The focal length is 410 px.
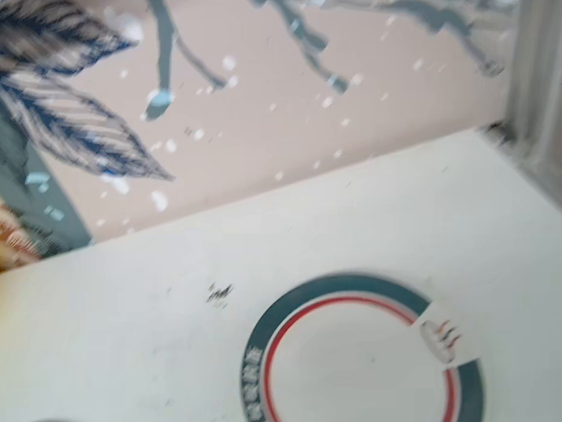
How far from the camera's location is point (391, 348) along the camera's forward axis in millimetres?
350

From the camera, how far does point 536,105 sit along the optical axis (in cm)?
51.2

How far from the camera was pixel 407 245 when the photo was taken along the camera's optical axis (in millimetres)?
425

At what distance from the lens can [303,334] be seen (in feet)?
1.218

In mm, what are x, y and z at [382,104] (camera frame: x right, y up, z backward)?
(116, 119, -515)

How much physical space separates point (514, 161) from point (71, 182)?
0.521 metres

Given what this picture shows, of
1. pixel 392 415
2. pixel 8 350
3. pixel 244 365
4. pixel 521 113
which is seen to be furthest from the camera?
pixel 521 113

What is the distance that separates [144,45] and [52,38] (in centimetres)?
9.7

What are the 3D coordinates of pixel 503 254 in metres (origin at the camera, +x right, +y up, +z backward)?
(0.194, -0.037, -0.398)

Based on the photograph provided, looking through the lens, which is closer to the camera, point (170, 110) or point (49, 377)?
point (49, 377)

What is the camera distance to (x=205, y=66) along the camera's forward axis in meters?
0.451

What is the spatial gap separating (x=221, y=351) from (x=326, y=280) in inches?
4.67

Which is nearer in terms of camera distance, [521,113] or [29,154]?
[29,154]

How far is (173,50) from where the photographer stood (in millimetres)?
436

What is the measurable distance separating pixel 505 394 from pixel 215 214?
0.341 metres

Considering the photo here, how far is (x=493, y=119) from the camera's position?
550mm

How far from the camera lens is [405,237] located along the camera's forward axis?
1.424 ft

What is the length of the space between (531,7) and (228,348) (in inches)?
17.50

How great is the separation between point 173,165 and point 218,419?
297 millimetres

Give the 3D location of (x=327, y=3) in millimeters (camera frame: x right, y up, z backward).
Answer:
(44, 201, -440)

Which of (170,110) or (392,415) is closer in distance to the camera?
(392,415)

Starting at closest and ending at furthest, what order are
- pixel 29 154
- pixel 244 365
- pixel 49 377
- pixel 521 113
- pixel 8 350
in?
pixel 244 365, pixel 49 377, pixel 8 350, pixel 29 154, pixel 521 113

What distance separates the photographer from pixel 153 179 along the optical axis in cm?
51.8
